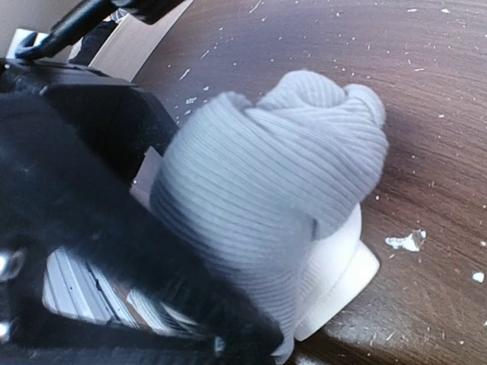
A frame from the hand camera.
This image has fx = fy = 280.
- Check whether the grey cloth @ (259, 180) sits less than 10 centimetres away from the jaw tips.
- yes
